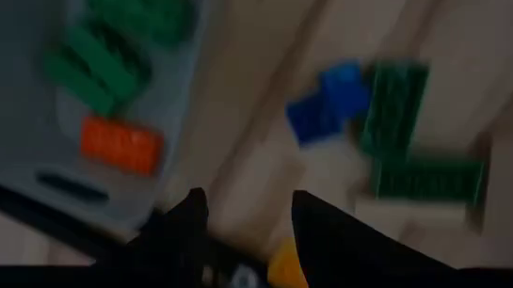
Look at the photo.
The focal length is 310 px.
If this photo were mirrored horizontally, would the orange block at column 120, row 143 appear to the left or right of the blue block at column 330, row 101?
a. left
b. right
b
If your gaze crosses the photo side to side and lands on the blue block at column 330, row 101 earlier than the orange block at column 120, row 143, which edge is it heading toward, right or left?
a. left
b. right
a
